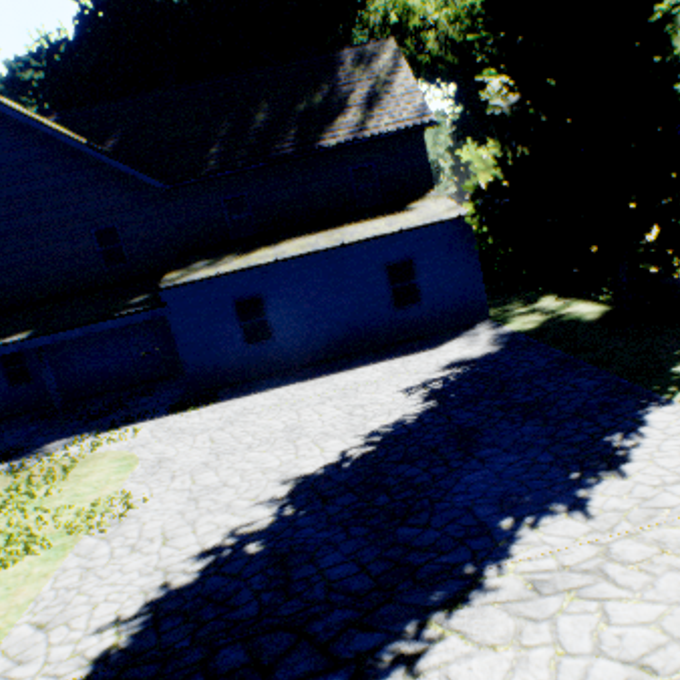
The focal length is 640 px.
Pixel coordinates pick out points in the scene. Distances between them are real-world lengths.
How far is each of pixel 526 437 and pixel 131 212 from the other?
19720 millimetres

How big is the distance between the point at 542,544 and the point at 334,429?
22.3 feet

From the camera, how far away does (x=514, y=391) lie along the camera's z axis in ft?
42.0

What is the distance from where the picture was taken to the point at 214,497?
11.0 m

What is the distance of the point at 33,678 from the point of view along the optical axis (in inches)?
271

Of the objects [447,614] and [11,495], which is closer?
[447,614]

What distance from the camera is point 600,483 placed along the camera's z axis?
7.96 m

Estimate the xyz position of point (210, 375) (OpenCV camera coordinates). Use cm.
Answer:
(-418, 128, 2139)

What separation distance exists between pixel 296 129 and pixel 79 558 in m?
20.0

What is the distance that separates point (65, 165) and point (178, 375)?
28.1 ft

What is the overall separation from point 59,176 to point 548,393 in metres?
20.5

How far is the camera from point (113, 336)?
26.1 m

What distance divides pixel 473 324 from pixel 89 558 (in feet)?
47.1

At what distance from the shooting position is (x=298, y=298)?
69.4ft

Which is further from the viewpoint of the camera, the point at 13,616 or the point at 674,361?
the point at 674,361

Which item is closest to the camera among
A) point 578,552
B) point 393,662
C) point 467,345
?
point 393,662

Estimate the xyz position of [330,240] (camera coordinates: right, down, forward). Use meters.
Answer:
(-0.22, -3.13, 21.63)

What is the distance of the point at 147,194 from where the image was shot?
25380mm

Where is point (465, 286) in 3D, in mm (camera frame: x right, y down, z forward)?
(4205, -1646, 21304)

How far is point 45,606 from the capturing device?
8551 millimetres

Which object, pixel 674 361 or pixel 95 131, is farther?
pixel 95 131

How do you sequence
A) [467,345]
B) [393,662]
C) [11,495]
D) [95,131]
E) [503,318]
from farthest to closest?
1. [95,131]
2. [503,318]
3. [467,345]
4. [11,495]
5. [393,662]

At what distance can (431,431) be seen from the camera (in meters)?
11.6
